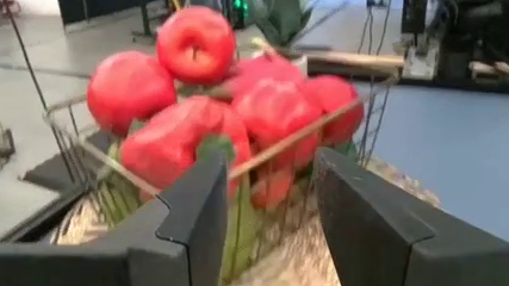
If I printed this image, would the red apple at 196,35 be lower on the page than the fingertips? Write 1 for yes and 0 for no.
0.

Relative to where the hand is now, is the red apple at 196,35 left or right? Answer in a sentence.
The side of the gripper that the red apple at 196,35 is on is the left.

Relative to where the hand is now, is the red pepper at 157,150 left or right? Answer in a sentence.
The side of the gripper that the red pepper at 157,150 is on is the left.

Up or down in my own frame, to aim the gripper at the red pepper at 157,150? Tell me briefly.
It's down.

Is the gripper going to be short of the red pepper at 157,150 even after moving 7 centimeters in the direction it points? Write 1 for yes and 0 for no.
1

